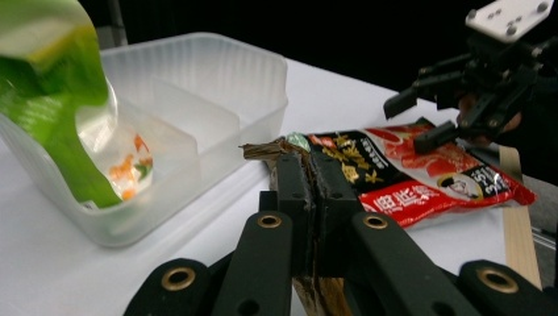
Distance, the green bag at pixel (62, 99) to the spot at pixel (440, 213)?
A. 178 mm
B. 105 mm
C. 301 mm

C.

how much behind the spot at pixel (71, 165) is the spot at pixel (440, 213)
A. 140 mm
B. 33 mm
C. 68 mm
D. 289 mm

C.

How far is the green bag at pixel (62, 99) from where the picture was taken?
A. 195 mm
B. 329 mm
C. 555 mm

A.

